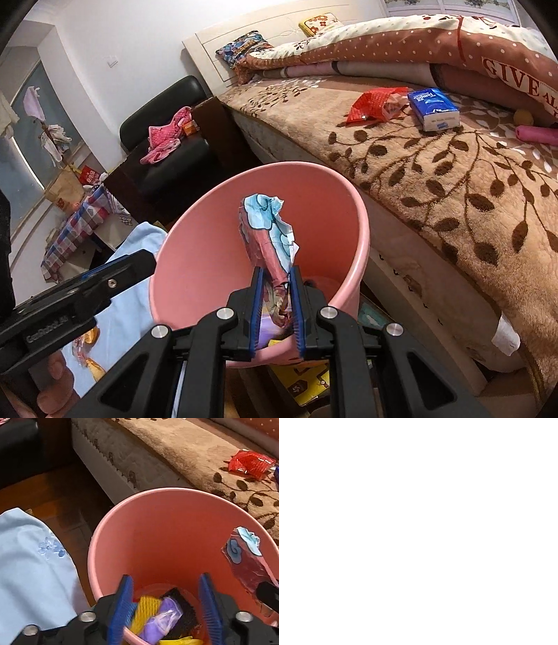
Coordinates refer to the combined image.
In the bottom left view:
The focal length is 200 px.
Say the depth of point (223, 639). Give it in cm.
~6.6 centimeters.
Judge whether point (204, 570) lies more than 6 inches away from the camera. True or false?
True.
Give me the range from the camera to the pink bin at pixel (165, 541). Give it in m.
~0.311 meters.
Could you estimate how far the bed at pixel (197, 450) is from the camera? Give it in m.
~0.403 meters.
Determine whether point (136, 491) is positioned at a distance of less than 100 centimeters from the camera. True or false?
True.
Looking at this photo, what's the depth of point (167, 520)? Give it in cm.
~28.6 centimeters.
